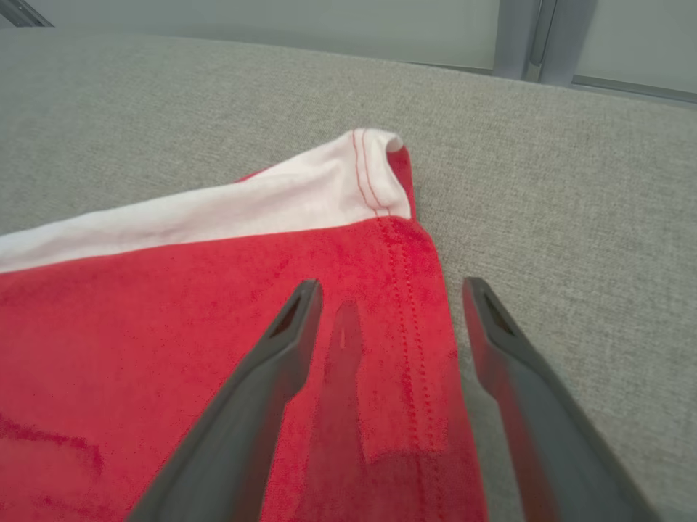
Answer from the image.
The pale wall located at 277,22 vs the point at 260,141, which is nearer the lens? point at 260,141
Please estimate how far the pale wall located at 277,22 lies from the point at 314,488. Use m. 0.587
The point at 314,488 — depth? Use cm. 10.8
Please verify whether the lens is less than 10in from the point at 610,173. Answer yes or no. yes
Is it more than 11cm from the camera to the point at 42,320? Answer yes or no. yes
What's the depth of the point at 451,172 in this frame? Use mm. 144
